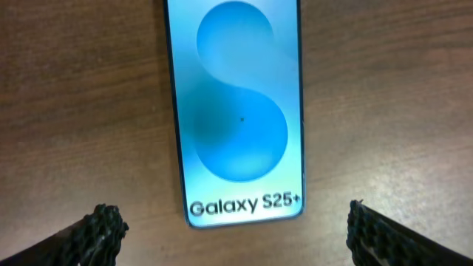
fingers to the phone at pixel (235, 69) how far
A: 226mm B: 115mm C: 161mm D: 82mm
=> D
